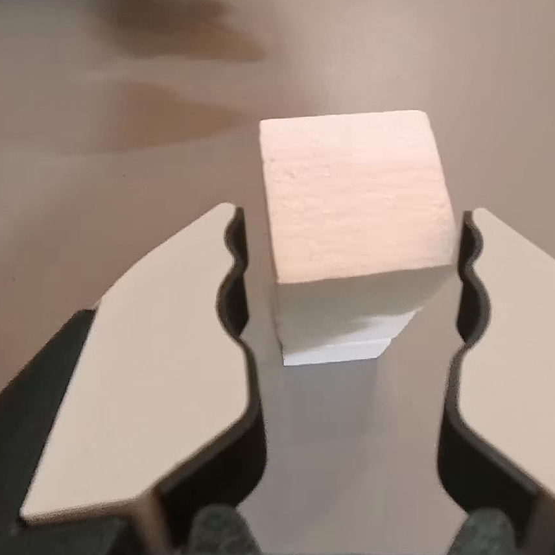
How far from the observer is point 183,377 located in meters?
0.083

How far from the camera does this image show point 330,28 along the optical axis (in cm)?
33.6

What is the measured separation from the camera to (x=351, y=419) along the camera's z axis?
263 mm

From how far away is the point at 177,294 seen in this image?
0.328ft

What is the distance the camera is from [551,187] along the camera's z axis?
29.3cm

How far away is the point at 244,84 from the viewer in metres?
0.326

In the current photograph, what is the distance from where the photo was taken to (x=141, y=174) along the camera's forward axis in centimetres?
31.0

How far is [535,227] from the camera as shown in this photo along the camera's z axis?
28.6 centimetres
